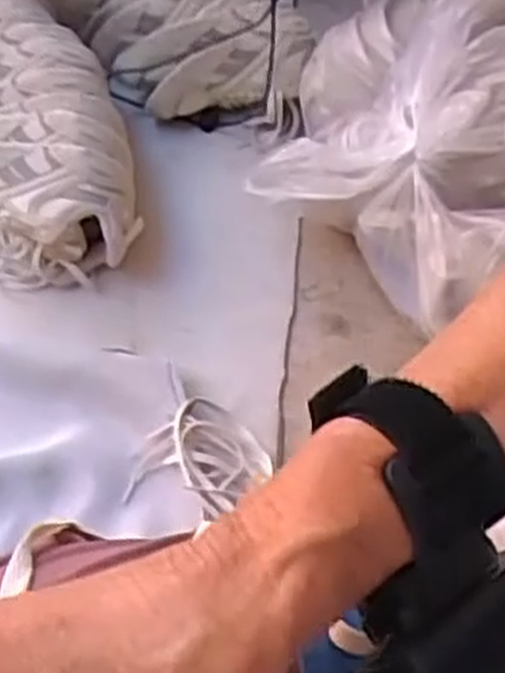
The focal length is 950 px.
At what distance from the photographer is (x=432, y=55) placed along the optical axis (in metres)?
0.87

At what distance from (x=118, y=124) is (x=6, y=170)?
131 millimetres

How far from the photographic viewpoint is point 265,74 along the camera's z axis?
3.788ft

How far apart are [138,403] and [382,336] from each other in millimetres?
258

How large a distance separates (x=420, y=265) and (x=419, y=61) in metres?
0.20

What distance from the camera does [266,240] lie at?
40.13 inches

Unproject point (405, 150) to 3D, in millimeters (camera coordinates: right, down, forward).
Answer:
(146, -177, 892)

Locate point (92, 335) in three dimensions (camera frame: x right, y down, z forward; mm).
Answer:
(-162, -2, 966)

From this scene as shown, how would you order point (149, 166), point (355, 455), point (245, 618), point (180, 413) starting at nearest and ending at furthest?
point (245, 618) → point (355, 455) → point (180, 413) → point (149, 166)

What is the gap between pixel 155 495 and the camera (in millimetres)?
833

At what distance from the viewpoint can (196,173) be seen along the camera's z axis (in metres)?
1.12

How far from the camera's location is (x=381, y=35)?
1053mm

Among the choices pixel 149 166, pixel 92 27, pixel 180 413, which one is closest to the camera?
pixel 180 413

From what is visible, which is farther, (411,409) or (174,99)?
(174,99)

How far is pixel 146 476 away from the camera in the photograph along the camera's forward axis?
84.1 centimetres

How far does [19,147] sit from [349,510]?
2.684ft

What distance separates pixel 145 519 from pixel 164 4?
678 mm

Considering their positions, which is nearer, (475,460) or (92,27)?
(475,460)

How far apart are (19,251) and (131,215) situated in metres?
0.12

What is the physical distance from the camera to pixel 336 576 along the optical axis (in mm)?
234

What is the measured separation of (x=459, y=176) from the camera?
87.5 cm

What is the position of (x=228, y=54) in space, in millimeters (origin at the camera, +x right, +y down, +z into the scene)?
(-28, -335, 1114)

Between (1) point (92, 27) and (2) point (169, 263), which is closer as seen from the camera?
(2) point (169, 263)
